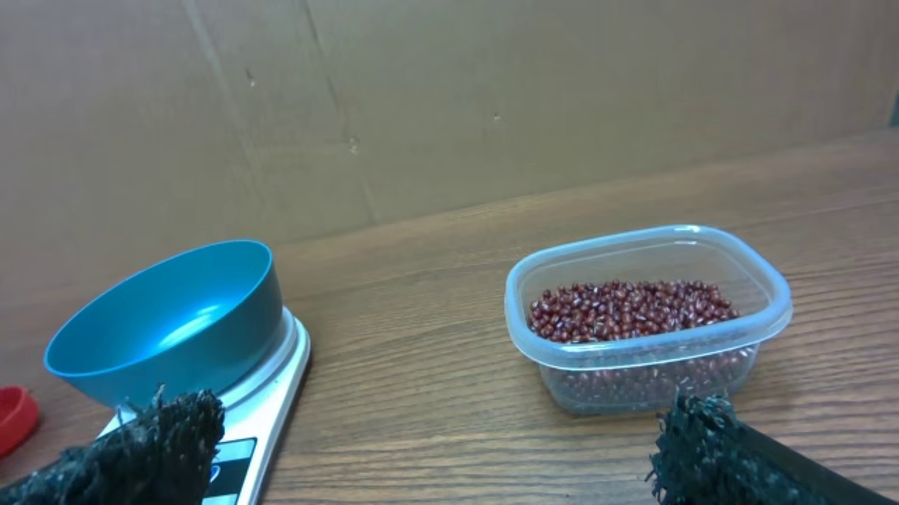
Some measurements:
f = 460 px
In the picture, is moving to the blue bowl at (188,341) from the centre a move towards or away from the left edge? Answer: towards
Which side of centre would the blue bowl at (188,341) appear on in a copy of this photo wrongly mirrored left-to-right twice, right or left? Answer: left
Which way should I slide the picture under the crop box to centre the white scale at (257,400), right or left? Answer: right
